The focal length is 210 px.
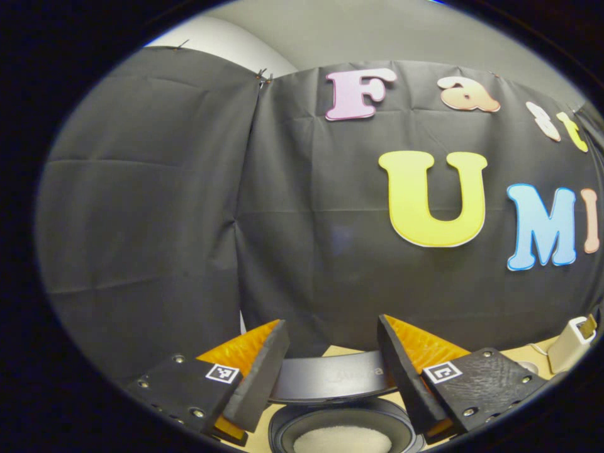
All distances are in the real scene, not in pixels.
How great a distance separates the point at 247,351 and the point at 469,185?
65.1cm

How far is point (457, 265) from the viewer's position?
0.44 metres

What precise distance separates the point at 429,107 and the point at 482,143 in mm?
246

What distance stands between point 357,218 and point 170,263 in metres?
0.64

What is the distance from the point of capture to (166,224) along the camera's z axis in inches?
21.87

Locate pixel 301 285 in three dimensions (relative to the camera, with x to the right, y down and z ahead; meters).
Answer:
(-0.008, 0.231, 0.673)

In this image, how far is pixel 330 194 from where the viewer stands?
649 mm

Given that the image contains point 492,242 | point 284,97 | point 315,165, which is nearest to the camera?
point 492,242

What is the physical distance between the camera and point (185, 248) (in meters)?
0.61

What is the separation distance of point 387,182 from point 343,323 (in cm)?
54.9

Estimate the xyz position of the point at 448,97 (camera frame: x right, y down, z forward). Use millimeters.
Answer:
(519, -567, 452)

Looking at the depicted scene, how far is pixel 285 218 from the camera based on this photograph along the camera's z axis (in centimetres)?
70.2

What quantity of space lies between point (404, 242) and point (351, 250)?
0.535 feet

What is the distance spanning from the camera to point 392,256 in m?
0.53

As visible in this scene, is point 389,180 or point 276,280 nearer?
point 389,180

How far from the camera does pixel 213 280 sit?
0.69m

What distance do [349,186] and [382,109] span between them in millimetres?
375

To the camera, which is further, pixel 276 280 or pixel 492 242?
pixel 276 280

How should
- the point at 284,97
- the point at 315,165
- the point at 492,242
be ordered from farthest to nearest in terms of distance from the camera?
the point at 284,97
the point at 315,165
the point at 492,242

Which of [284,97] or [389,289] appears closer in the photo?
[389,289]

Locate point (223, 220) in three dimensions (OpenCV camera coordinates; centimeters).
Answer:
(-31.3, -2.7, 75.2)

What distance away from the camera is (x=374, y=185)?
58.3 centimetres

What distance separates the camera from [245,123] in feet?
2.69
